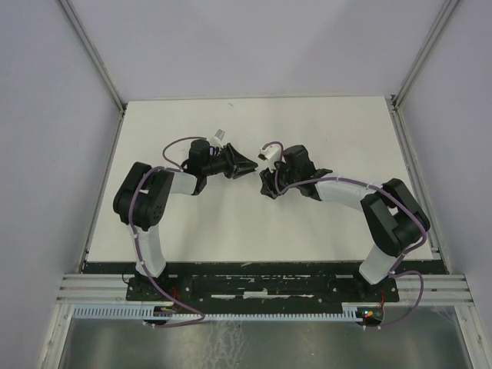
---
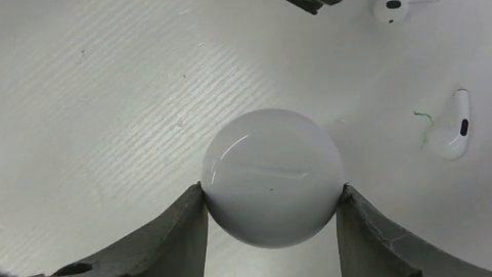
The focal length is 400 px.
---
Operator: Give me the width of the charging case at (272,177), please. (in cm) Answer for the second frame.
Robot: roughly 4.7 centimetres
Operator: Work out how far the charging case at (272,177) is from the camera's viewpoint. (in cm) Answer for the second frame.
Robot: Approximately 13.0 centimetres.
